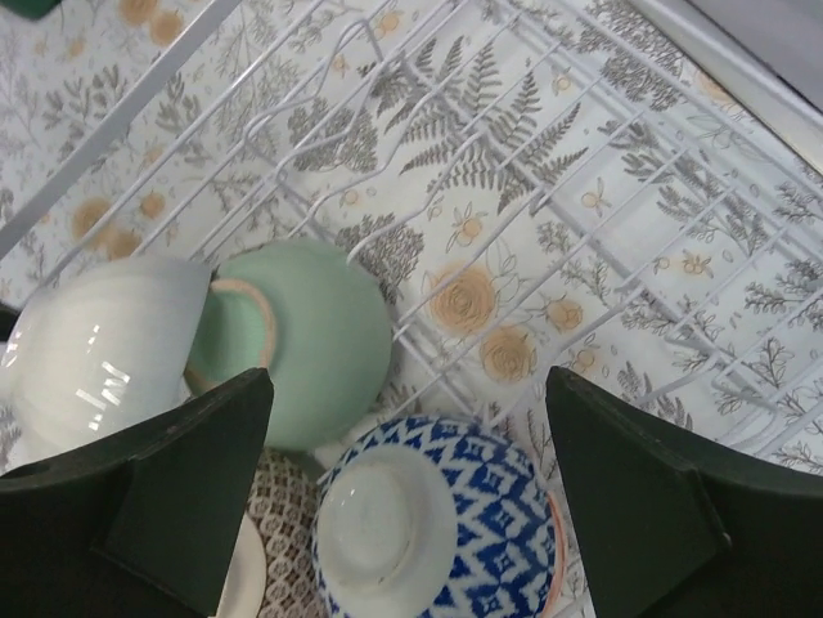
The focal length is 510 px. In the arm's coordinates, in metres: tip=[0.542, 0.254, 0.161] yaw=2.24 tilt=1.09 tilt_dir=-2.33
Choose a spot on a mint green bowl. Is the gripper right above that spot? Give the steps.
Mint green bowl: pixel (296, 312)
Where the gripper would land: (475, 397)
Error right in the picture ≈ -0.070 m
Error up in the picture ≈ 0.035 m
Picture right, in the arm's axes = (cos(yaw), sin(yaw)) = (cos(2.24), sin(2.24)) = (-0.620, 0.784)
Picture up, in the arm's axes = (-sin(yaw), cos(yaw)) = (-0.784, -0.620)
Move = error right * picture right + error up * picture up = -0.070 * (-0.620, 0.784) + 0.035 * (-0.784, -0.620) = (0.016, -0.077) m
Goal = tip + move = (0.542, 0.254) + (0.016, -0.077) = (0.558, 0.177) m
Distance to move = sqrt(0.016^2 + (-0.077)^2) = 0.079 m
Lined up (within 0.02 m)? 0.079 >= 0.02, so no
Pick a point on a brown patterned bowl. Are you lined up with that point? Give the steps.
Brown patterned bowl: pixel (284, 495)
Where the gripper would land: (475, 397)
Error right in the picture ≈ -0.083 m
Error up in the picture ≈ -0.047 m
Picture right, in the arm's axes = (cos(yaw), sin(yaw)) = (cos(2.24), sin(2.24)) = (-0.620, 0.784)
Picture up, in the arm's axes = (-sin(yaw), cos(yaw)) = (-0.784, -0.620)
Move = error right * picture right + error up * picture up = -0.083 * (-0.620, 0.784) + (-0.047) * (-0.784, -0.620) = (0.088, -0.036) m
Goal = tip + move = (0.542, 0.254) + (0.088, -0.036) = (0.630, 0.218) m
Distance to move = sqrt(0.088^2 + (-0.036)^2) = 0.095 m
Lined up (within 0.02 m)? 0.095 >= 0.02, so no
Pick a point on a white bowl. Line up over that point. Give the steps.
White bowl: pixel (95, 363)
Where the gripper would land: (475, 397)
Error right in the picture ≈ -0.137 m
Error up in the picture ≈ 0.009 m
Picture right, in the arm's axes = (cos(yaw), sin(yaw)) = (cos(2.24), sin(2.24)) = (-0.620, 0.784)
Picture up, in the arm's axes = (-sin(yaw), cos(yaw)) = (-0.784, -0.620)
Move = error right * picture right + error up * picture up = -0.137 * (-0.620, 0.784) + 0.009 * (-0.784, -0.620) = (0.078, -0.113) m
Goal = tip + move = (0.542, 0.254) + (0.078, -0.113) = (0.620, 0.141) m
Distance to move = sqrt(0.078^2 + (-0.113)^2) = 0.137 m
Lined up before the move (within 0.02 m)? 0.137 >= 0.02, so no
